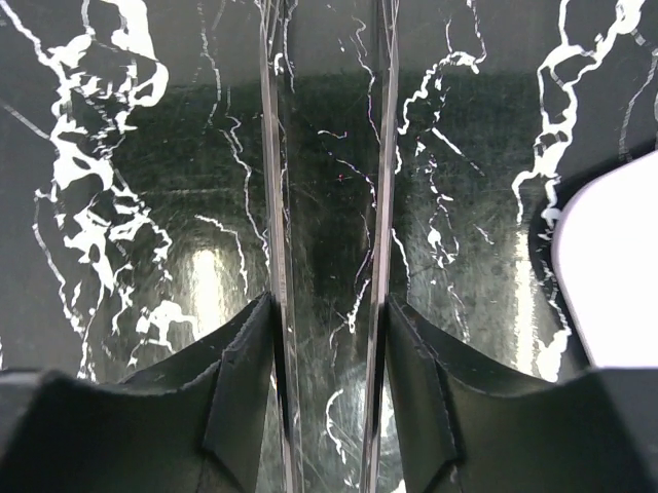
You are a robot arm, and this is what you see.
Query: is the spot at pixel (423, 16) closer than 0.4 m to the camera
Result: yes
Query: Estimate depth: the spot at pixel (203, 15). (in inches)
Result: 7.0 in
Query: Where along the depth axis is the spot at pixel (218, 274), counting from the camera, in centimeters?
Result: 19.4 cm
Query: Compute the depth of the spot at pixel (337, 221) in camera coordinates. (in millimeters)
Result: 190 mm
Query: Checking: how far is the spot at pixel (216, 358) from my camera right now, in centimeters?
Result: 8.7 cm
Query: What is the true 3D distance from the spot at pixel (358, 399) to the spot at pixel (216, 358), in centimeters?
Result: 13.2 cm
